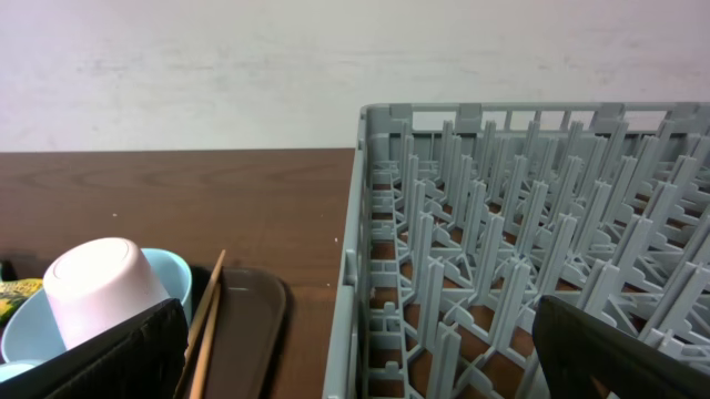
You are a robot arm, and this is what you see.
**What horizontal-and-vertical displacement aligns the gripper with the small light-blue bowl at (33,341)? [cm] Digits only. Use signs: + is right and up.**
-22.8, -12.9

**How far to go forward till I'm level with the small light-blue bowl at (33,341)? [cm] Digits only.**
11.6

